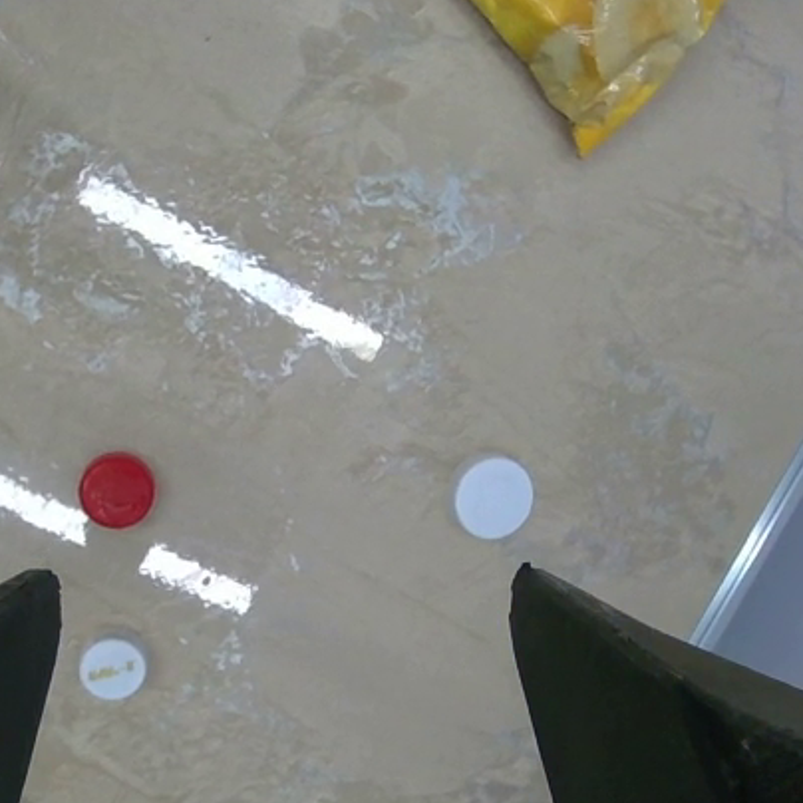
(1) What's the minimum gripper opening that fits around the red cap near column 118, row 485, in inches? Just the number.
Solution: 1.2
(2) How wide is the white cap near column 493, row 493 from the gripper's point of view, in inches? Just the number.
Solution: 1.5
